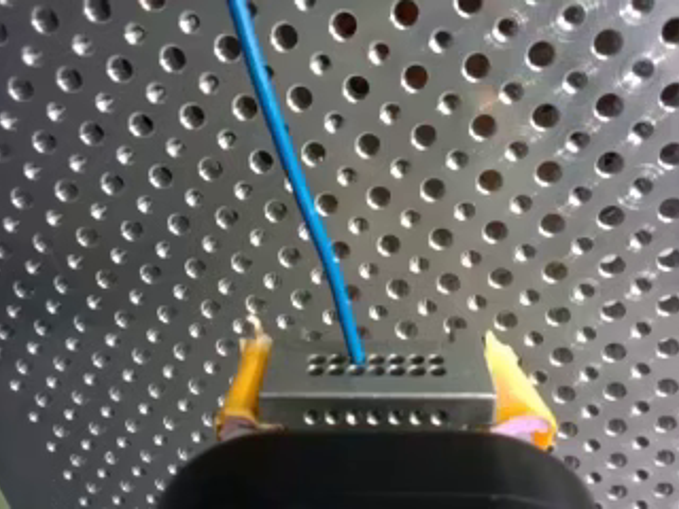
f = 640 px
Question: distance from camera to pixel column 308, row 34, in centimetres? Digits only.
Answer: 21.2

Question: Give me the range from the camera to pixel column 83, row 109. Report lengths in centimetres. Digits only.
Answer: 23.8

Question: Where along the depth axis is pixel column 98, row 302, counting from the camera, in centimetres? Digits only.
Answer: 28.4

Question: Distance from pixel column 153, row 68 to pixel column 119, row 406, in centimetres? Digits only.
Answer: 16.4

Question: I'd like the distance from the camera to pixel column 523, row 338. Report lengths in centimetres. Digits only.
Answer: 25.5

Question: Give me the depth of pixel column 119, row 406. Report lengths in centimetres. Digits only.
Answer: 30.8

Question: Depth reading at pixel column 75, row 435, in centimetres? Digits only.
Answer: 32.3

